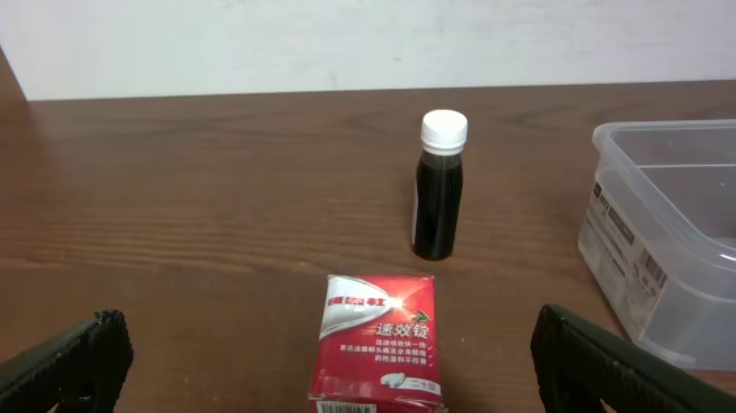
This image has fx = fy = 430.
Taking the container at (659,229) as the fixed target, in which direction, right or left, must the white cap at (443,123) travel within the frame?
right

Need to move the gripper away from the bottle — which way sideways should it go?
left

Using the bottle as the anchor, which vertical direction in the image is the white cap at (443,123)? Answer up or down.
up

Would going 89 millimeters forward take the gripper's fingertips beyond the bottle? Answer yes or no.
No.

